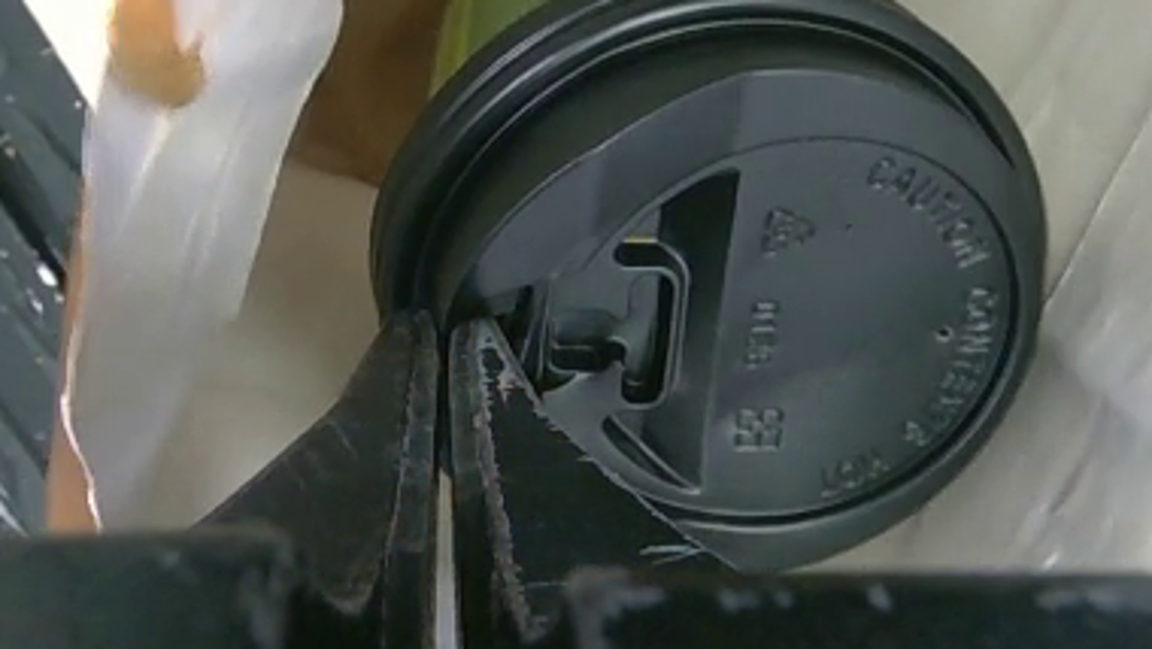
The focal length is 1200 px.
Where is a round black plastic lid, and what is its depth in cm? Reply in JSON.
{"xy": [741, 207], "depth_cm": 13.9}
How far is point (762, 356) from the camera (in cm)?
14.7
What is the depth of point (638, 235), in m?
0.139
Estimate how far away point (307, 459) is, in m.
0.096
